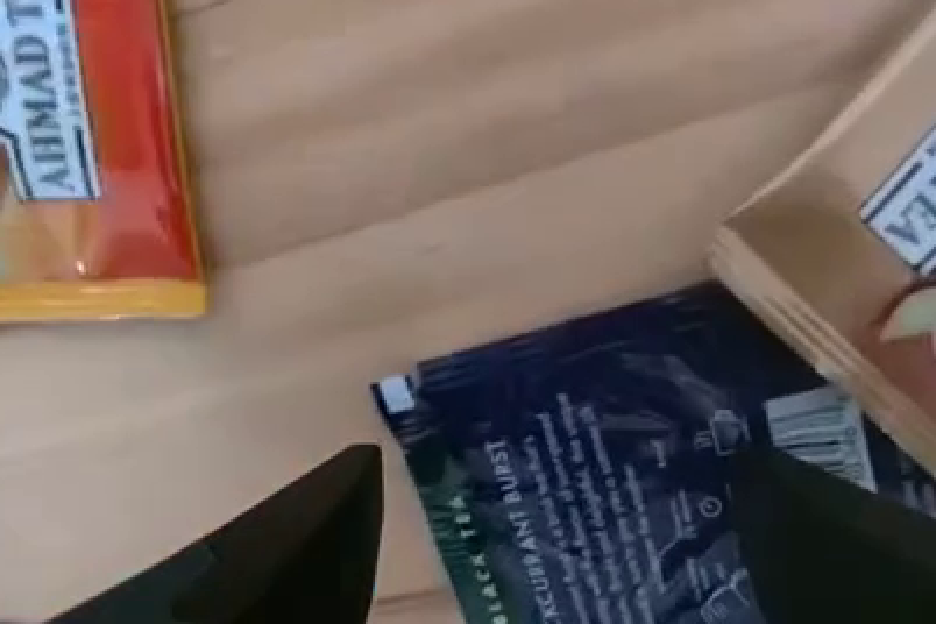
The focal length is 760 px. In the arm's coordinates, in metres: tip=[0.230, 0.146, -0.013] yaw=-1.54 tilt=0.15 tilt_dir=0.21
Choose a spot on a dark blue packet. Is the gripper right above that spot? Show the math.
Dark blue packet: pixel (639, 532)
Where the gripper would land: (564, 482)
Offset right in the image: about 0.011 m
Offset up in the image: about -0.007 m
Image right, in the arm's axes = (cos(yaw), sin(yaw)) = (cos(-1.54), sin(-1.54)) = (0.031, -1.000)
Image up, in the arm's axes = (-sin(yaw), cos(yaw)) = (1.000, 0.031)
Move = offset right * image right + offset up * image up = 0.011 * (0.031, -1.000) + (-0.007) * (1.000, 0.031) = (-0.007, -0.011) m
Target = tip + move = (0.230, 0.146) + (-0.007, -0.011) = (0.223, 0.135) m
Distance to move = sqrt((-0.007)^2 + (-0.011)^2) = 0.013 m
Lined up (within 0.02 m)? 0.013 < 0.02, so yes
